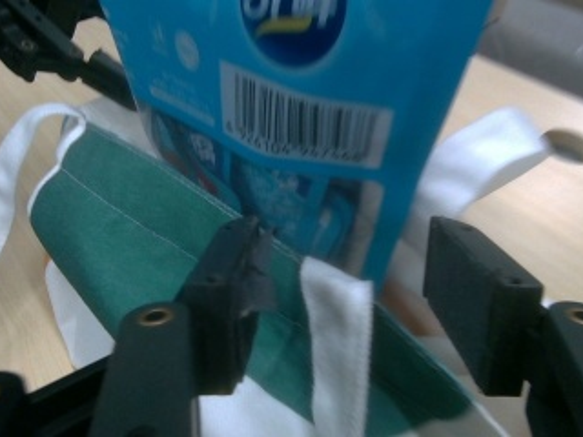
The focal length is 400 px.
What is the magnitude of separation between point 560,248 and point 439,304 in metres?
0.255

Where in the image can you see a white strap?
[336,335]

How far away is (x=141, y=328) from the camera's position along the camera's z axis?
0.066 m

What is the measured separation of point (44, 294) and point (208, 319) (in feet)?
0.821

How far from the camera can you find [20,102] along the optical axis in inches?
16.04

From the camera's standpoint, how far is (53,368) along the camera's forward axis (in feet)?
0.784

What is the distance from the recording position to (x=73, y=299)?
26.4 centimetres

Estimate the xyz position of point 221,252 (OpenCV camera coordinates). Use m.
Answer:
(-0.015, 0.007, 0.087)

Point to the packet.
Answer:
(305, 101)

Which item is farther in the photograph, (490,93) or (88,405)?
(490,93)

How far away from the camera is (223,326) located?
0.074 meters

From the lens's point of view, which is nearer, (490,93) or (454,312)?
(454,312)

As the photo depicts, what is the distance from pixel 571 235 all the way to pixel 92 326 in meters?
0.348

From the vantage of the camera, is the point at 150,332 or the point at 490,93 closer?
the point at 150,332

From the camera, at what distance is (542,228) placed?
299 millimetres

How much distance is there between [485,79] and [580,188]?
6.68 inches

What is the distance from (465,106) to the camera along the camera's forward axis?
399 mm

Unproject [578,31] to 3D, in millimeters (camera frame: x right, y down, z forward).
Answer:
(1370, -891, 1822)

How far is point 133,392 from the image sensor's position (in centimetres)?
5.4
